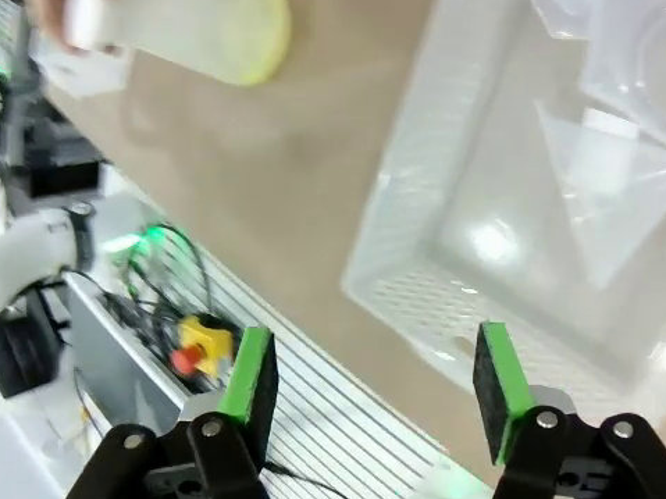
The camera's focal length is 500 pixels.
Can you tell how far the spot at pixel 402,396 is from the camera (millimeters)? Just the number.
424
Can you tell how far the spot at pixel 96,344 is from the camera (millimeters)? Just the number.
1070
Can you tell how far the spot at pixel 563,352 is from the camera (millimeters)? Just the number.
323
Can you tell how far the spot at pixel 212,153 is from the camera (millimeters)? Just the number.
520
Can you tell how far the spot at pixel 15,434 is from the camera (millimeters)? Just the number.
1143
